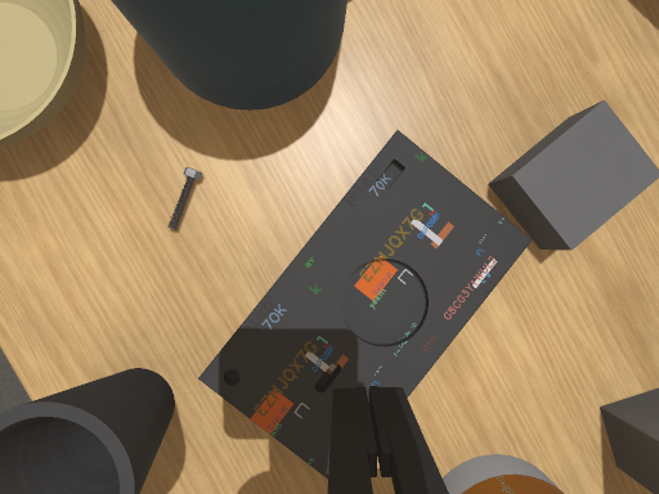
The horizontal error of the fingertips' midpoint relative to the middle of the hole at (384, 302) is 2.0 centimetres.
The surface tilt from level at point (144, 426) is 81°.
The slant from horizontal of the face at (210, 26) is 90°.
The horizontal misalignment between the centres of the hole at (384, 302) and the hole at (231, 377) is 6.5 centimetres.
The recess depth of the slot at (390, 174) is 0.4 centimetres.
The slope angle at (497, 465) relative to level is 90°.
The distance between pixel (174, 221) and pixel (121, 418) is 7.3 centimetres.
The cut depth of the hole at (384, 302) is 0.4 centimetres.
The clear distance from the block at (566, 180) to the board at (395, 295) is 0.4 centimetres.
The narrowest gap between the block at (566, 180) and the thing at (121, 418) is 14.9 centimetres.
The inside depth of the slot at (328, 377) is 0.8 centimetres.
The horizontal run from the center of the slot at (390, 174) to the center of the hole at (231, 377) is 9.9 centimetres.
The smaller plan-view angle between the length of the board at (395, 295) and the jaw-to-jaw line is 50°.
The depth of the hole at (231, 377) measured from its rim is 0.6 centimetres.
